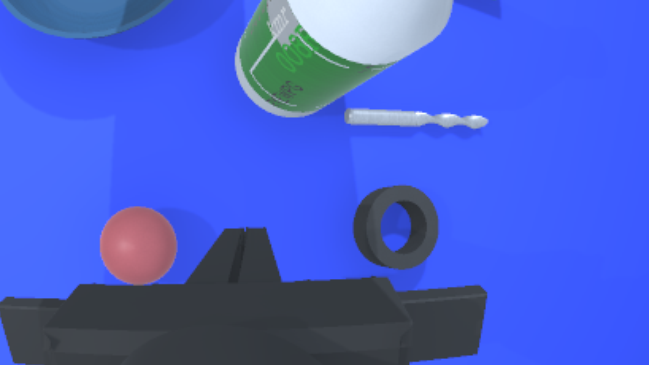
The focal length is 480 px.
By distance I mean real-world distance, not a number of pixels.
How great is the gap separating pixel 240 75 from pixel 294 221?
9.0 centimetres

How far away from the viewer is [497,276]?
329mm

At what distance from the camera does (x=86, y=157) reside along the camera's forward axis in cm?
23.9

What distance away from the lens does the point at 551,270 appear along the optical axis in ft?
1.149

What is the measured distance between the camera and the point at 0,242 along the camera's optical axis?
21.8 cm

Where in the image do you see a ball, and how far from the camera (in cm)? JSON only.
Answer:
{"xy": [138, 245], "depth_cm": 20.9}

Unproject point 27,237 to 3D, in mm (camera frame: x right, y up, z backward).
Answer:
(-160, -29, -224)

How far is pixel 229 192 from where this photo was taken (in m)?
0.266

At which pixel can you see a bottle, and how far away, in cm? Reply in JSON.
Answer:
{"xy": [353, 3], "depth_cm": 15.4}

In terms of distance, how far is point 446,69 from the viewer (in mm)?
326

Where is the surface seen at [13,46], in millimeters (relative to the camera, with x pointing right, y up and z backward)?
(-176, 80, -227)

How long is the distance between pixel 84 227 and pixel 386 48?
181 millimetres

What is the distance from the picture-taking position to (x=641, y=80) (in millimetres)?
422

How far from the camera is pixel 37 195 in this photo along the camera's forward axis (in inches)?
8.96

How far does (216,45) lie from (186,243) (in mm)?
116
